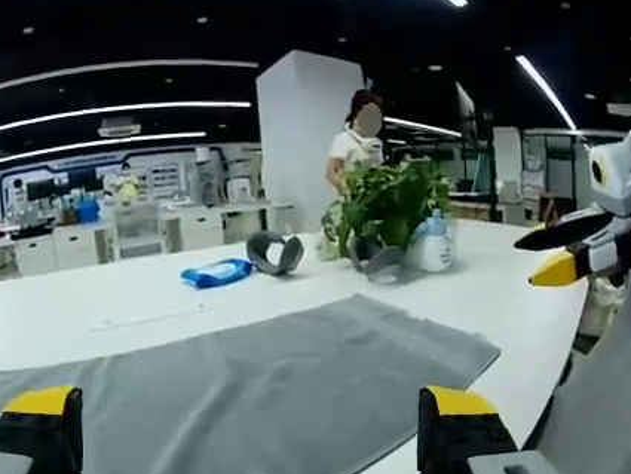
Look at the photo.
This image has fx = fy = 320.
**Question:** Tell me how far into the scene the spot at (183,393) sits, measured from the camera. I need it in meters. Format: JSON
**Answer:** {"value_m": 0.318}

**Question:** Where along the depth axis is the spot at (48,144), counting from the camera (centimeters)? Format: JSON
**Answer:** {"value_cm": 421.7}

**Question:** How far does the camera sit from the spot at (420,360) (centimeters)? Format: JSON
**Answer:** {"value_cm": 39.4}

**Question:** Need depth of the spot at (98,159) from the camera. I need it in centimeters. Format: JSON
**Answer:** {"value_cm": 486.2}

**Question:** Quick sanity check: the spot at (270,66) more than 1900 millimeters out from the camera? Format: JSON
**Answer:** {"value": true}

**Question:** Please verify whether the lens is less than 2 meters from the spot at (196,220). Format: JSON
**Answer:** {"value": false}

